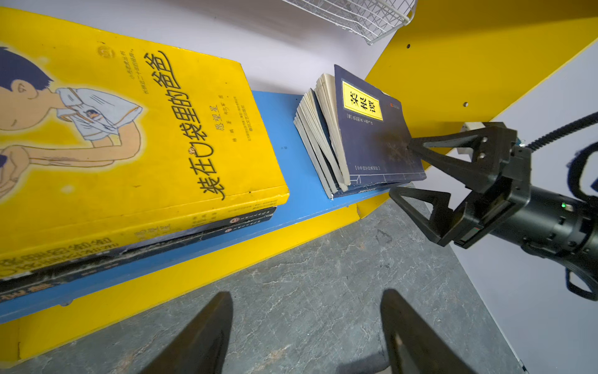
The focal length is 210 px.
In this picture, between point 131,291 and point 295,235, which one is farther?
point 295,235

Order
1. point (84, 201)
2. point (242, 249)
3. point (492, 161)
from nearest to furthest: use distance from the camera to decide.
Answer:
point (84, 201) → point (492, 161) → point (242, 249)

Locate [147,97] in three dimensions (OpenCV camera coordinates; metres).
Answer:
(-0.113, -0.059, 0.152)

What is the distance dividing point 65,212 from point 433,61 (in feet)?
1.378

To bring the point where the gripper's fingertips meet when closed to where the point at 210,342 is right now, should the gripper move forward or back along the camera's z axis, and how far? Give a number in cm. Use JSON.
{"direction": "back", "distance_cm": 2.0}

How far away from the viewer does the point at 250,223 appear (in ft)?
0.637

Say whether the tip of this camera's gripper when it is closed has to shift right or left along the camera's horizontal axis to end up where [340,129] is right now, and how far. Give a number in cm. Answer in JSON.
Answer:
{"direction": "right", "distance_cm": 4.3}

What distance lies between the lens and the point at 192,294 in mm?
274

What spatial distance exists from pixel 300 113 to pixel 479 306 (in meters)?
0.591

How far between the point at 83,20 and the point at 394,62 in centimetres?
47.8

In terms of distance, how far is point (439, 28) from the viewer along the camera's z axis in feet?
0.991

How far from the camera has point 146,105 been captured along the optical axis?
0.149 metres

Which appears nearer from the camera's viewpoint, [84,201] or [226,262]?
[84,201]

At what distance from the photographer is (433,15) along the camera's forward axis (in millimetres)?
304

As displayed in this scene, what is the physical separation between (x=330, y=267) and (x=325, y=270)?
0.012 metres

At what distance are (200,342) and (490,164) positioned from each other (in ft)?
0.763

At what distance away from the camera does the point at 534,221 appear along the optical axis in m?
0.189

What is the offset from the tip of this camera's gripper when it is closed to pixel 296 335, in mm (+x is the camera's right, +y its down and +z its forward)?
(-9, 151, 205)

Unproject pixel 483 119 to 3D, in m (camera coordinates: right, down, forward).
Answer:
(0.238, -0.079, 0.277)

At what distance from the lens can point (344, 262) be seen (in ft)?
1.304

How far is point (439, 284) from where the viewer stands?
18.80 inches

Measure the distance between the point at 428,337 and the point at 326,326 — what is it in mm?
302

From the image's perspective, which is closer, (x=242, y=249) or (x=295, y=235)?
(x=242, y=249)

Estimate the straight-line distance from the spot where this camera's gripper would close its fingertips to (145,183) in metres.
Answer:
0.113

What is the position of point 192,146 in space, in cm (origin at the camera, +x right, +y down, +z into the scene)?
(-8.0, -2.6, 15.3)

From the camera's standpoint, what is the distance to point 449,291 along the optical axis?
0.477 m

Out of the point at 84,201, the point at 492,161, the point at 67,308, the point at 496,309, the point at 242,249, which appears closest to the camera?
the point at 84,201
